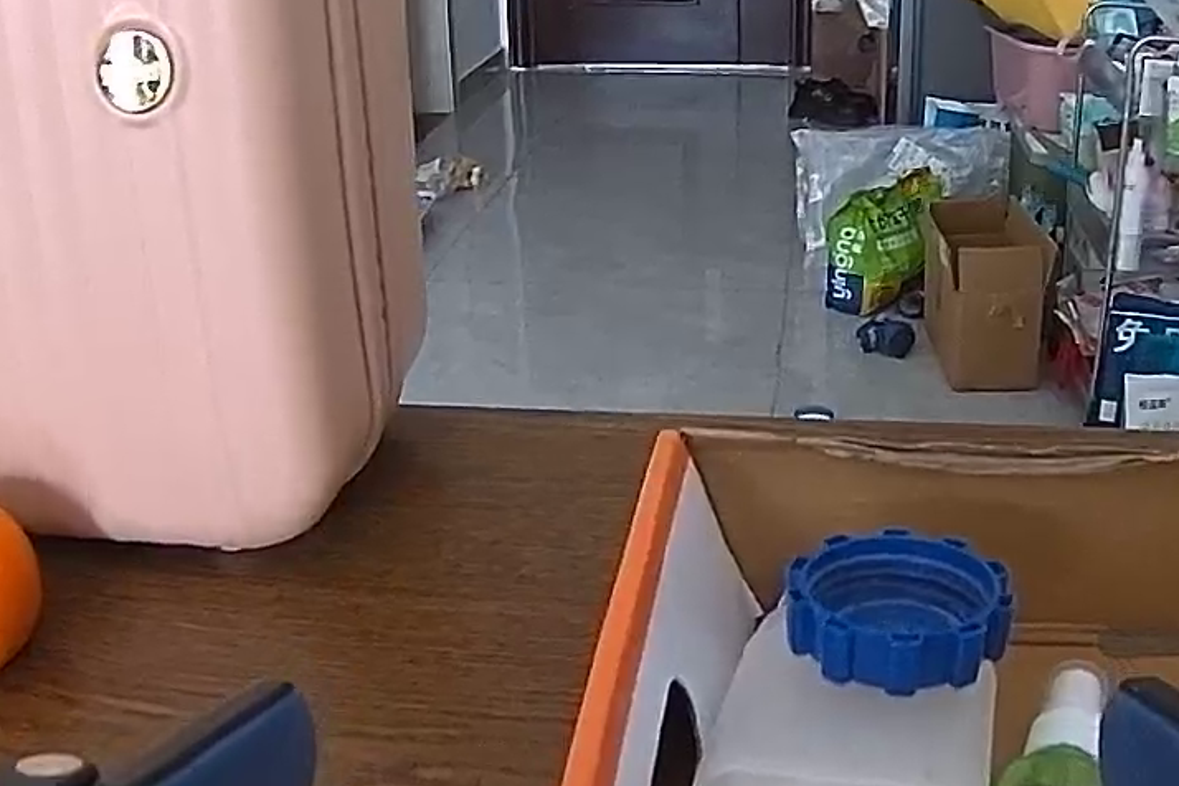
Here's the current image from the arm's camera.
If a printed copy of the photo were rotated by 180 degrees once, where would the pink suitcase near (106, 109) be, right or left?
right
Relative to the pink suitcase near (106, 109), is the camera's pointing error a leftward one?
no
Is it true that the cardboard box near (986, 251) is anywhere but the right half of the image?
no
